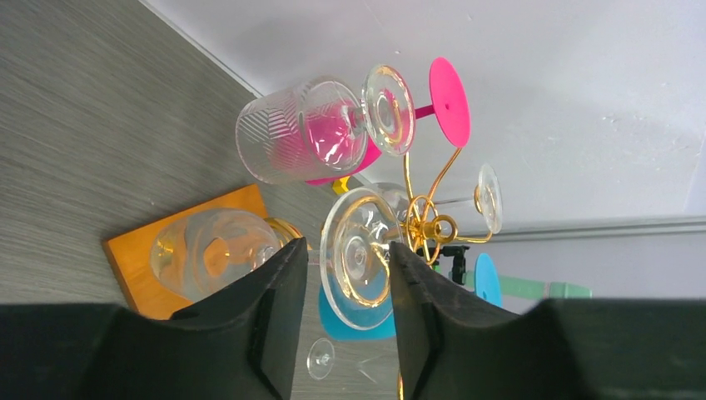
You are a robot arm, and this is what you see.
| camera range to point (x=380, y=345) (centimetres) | 79 |
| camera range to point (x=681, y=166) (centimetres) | 63 |
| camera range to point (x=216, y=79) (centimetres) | 52 |
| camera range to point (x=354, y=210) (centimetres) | 19 |
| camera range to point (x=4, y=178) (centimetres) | 32 |
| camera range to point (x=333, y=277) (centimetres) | 17 |
